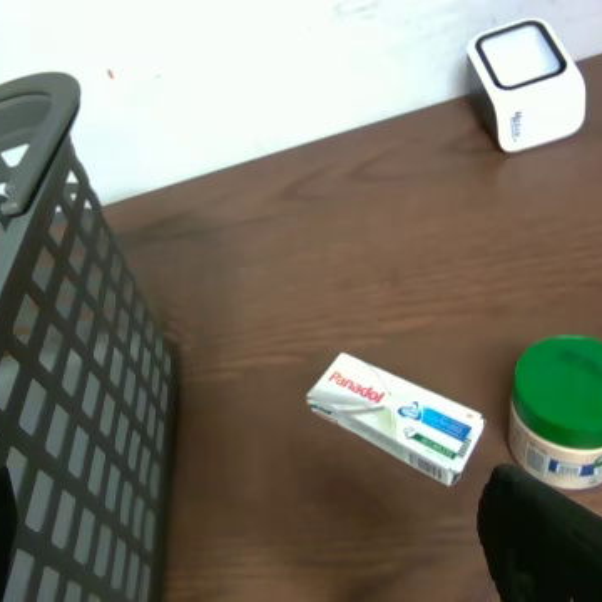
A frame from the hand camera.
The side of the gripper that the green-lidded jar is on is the right.
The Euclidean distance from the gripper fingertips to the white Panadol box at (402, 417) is 12.5 inches.
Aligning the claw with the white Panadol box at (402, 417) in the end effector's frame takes 4.3 inches to the right and 6.8 inches down.
